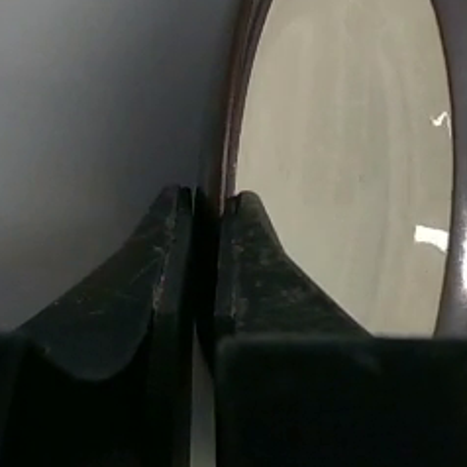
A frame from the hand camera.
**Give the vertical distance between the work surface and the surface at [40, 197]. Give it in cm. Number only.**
0.0

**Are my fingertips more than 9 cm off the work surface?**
No

